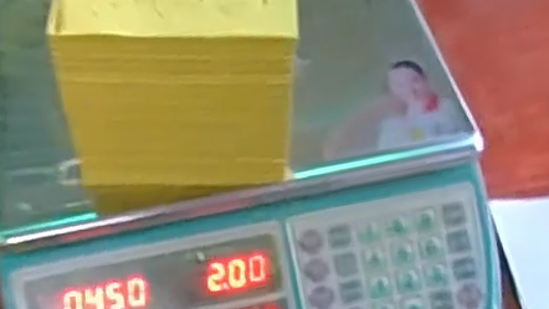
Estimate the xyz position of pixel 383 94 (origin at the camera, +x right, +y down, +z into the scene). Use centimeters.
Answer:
(6.7, -3.7, 46.0)

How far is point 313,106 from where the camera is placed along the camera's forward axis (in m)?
0.452

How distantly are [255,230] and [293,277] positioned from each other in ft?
0.120

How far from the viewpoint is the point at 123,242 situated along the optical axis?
43.1 centimetres

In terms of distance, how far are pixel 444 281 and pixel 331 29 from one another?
0.178 meters

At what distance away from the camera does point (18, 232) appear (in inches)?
16.19

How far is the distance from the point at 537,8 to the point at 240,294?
1.251 ft

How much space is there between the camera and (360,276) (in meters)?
0.443

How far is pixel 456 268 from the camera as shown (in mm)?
453

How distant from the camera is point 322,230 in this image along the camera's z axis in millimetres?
441

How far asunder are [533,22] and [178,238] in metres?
0.377

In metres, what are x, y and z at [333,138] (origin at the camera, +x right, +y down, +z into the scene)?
(0.035, -0.009, 0.443)

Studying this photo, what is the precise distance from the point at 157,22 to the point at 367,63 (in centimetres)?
17.3

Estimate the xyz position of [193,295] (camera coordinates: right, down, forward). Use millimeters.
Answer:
(-49, 85, 432)

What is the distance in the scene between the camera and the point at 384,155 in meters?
0.442

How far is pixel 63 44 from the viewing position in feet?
1.116

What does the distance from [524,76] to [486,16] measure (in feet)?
0.215

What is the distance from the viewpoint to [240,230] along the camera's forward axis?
0.437 metres
